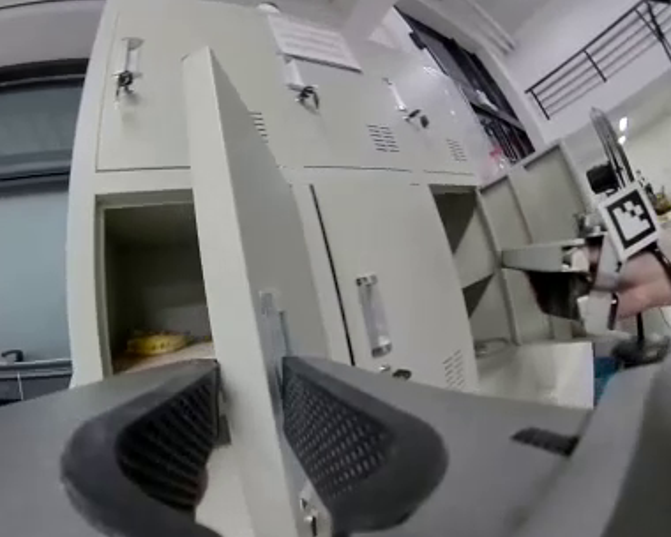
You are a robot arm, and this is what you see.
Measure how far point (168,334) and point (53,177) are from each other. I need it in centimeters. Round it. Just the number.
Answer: 98
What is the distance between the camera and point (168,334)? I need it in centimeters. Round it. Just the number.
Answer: 40
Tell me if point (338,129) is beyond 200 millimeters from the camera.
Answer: yes
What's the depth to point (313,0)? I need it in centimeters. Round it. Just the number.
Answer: 117
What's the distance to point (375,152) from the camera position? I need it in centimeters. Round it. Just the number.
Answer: 48
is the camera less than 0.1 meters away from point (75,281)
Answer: no
